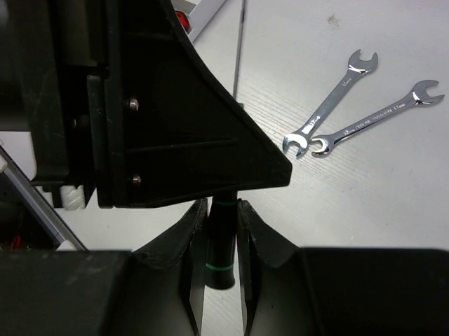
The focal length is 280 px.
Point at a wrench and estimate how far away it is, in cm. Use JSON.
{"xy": [359, 68], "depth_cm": 32.2}
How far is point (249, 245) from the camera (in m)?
0.085
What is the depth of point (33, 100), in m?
0.080
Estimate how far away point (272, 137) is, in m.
0.333
